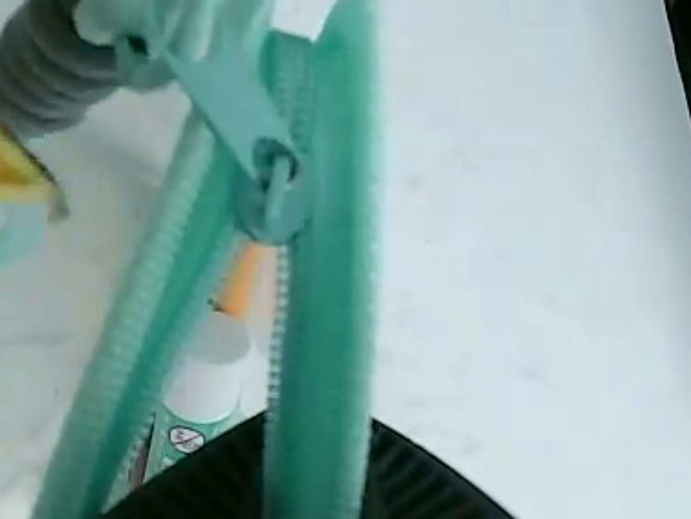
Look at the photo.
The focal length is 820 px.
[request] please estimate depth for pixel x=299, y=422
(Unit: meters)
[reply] About 0.121 metres.
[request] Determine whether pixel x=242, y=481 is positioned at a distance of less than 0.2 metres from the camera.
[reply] Yes.
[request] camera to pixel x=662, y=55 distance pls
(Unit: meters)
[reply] 0.468 metres, roughly.
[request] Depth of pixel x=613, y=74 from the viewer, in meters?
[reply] Estimated at 0.445 metres.
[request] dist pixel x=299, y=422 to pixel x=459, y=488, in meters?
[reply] They're about 0.025 metres apart.
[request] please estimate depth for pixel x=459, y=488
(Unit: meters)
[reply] It's roughly 0.115 metres from the lens.
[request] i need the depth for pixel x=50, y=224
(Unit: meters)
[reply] Approximately 0.285 metres.
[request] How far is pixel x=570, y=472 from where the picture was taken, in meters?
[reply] Roughly 0.391 metres from the viewpoint.
